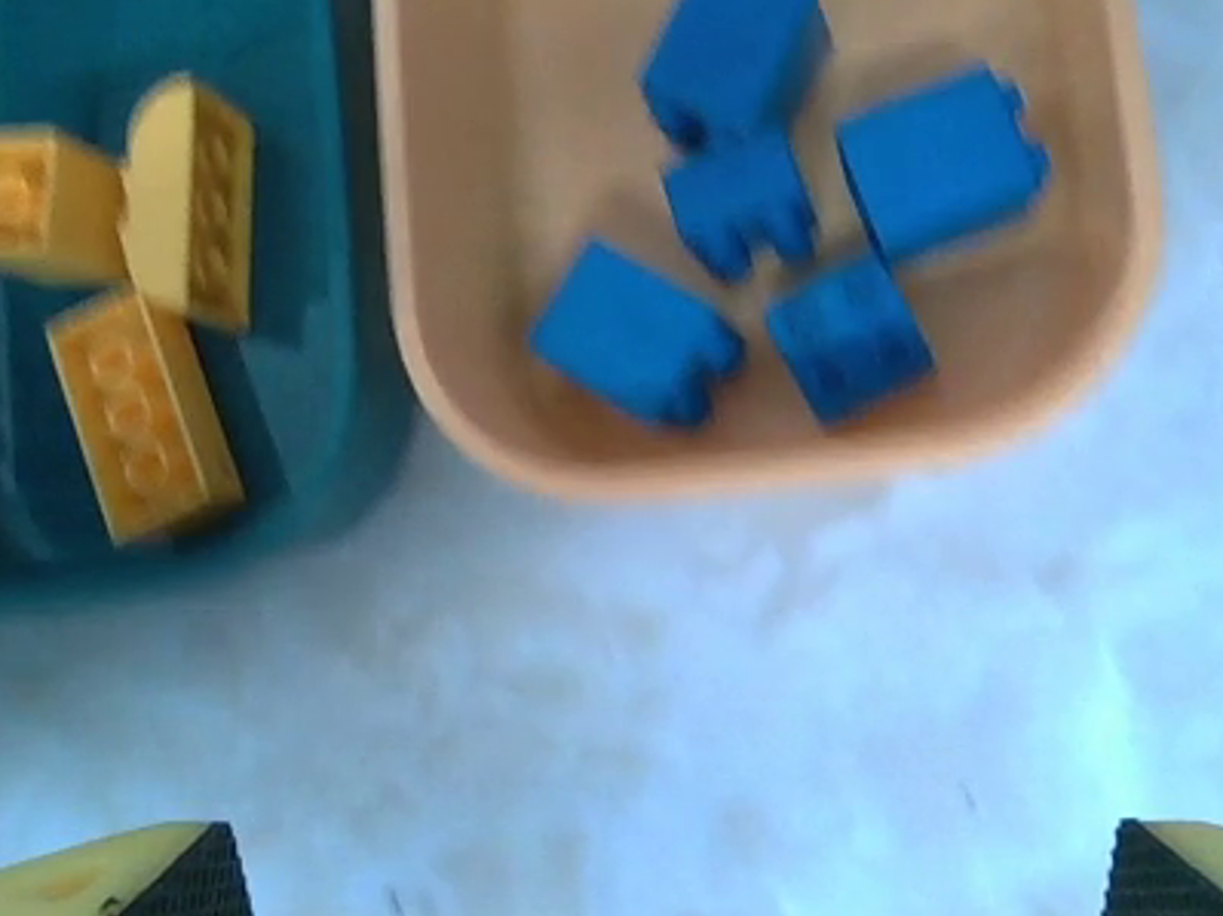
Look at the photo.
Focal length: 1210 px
**If the blue lego located at (939, 160) and the blue brick located at (626, 335) were packed in a box in reverse order from how the photo shows them, which side would the blue brick located at (626, 335) be on, left or right?**
Right

**For the shortest reach from an image edge to the blue lego located at (939, 160), should the arm enter from the right or left edge?**
Right

